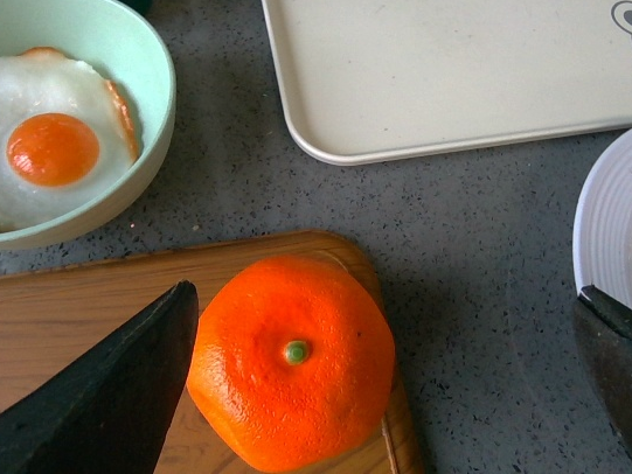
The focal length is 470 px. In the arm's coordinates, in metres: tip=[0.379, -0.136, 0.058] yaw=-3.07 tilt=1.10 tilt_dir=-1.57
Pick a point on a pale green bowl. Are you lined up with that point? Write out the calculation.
Pale green bowl: pixel (152, 65)
Where the gripper would land if lowered straight down: (338, 362)
Gap right in the picture ≈ -0.089 m
Gap up in the picture ≈ 0.138 m
Picture right, in the arm's axes = (cos(yaw), sin(yaw)) = (cos(-3.07), sin(-3.07)) = (-0.997, -0.072)
Picture up, in the arm's axes = (-sin(yaw), cos(yaw)) = (0.072, -0.997)
Move = gap right · picture right + gap up · picture up = -0.089 · (-0.997, -0.072) + 0.138 · (0.072, -0.997) = (0.099, -0.131) m
Target = tip + move = (0.379, -0.136) + (0.099, -0.131) = (0.478, -0.267) m
Distance to move = √(0.099² + (-0.131)²) = 0.164 m
Lined up (within 0.02 m)? 0.164 ≥ 0.02, so no
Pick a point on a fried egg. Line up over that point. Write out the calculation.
Fried egg: pixel (48, 140)
Where the gripper would land if lowered straight down: (338, 362)
Gap right in the picture ≈ -0.132 m
Gap up in the picture ≈ 0.102 m
Picture right, in the arm's axes = (cos(yaw), sin(yaw)) = (cos(-3.07), sin(-3.07)) = (-0.997, -0.072)
Picture up, in the arm's axes = (-sin(yaw), cos(yaw)) = (0.072, -0.997)
Move = gap right · picture right + gap up · picture up = -0.132 · (-0.997, -0.072) + 0.102 · (0.072, -0.997) = (0.139, -0.092) m
Target = tip + move = (0.379, -0.136) + (0.139, -0.092) = (0.518, -0.228) m
Distance to move = √(0.139² + (-0.092)²) = 0.167 m
Lined up before moving (within 0.02 m)? 0.167 ≥ 0.02, so no
